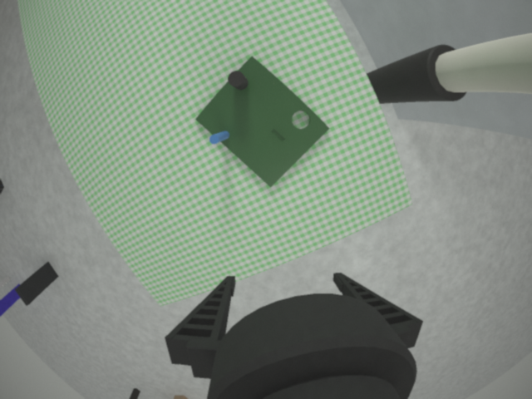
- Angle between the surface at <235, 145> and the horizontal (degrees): 0
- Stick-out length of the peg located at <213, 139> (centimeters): 6.4
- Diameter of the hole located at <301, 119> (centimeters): 2.5
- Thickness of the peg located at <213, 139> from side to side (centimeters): 1.1
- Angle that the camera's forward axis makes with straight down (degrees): 19
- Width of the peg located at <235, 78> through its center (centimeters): 1.9
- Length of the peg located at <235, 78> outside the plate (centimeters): 4.2
